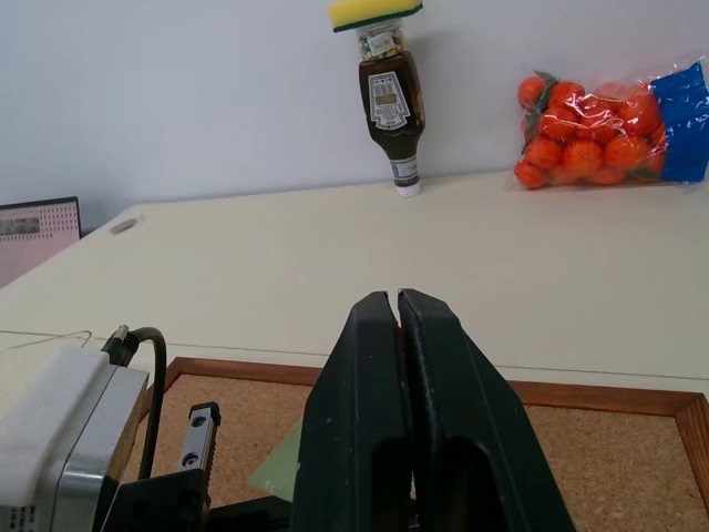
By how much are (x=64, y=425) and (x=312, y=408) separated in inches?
2.99

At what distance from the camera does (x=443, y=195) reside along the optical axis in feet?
1.974

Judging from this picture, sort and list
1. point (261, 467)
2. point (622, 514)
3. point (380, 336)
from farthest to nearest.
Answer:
point (261, 467)
point (622, 514)
point (380, 336)

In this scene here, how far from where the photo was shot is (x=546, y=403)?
26.7 cm

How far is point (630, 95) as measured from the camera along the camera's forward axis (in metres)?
0.481

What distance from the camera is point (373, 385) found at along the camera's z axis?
66 mm

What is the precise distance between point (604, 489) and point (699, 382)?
0.111 m

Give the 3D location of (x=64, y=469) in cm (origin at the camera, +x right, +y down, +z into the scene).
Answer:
(-6.5, 4.6, 9.8)

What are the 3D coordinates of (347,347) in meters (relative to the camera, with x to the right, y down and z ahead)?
(0.000, 0.014, 0.074)

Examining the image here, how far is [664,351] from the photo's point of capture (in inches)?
11.56

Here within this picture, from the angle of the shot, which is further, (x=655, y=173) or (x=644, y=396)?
(x=655, y=173)

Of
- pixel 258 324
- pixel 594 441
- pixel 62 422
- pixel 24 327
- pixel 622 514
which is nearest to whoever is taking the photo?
pixel 62 422

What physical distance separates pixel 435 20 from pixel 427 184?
218 millimetres

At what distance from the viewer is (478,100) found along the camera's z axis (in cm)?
59.5

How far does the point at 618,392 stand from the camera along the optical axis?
10.22 inches

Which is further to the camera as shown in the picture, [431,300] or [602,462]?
[602,462]

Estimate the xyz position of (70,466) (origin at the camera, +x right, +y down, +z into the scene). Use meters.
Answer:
(-0.064, 0.046, 0.099)

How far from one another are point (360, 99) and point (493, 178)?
227mm

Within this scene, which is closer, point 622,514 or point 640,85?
point 622,514

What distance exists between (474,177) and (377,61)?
8.42 inches

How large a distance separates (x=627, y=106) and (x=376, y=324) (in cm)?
53.7

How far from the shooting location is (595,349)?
1.015ft

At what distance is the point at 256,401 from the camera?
0.331m
